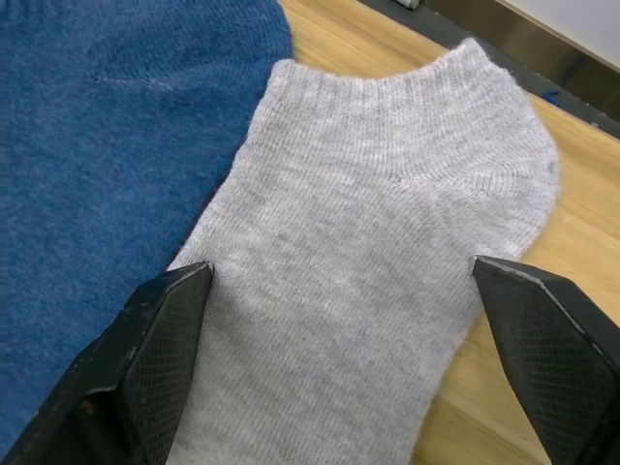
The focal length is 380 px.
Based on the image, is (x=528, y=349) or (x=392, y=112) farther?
(x=392, y=112)

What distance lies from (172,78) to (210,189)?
0.130ft

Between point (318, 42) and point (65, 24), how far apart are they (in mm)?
84

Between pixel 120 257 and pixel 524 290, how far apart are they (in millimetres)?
98

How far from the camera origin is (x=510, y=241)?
0.337 ft

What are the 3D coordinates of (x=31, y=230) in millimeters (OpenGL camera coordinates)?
(-76, -1, -102)

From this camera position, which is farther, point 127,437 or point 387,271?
point 387,271

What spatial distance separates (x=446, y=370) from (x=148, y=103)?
0.379 feet

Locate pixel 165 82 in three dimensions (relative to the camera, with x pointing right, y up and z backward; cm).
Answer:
(-4.5, 4.5, -11.6)

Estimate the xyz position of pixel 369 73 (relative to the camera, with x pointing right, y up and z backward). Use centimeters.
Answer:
(2.1, 5.3, -12.8)

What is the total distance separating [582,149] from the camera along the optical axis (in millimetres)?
121

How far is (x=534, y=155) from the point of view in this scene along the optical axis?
0.11 m

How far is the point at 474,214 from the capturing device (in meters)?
0.10

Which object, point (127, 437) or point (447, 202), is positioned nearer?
point (127, 437)

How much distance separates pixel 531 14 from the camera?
2.560 feet

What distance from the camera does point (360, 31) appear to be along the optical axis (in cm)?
13.3

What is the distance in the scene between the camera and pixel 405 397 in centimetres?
9.3

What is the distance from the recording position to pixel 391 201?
10.1 centimetres

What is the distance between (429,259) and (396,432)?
4.4 centimetres

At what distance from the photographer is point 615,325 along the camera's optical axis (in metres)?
0.06

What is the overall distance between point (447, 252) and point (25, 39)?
148mm
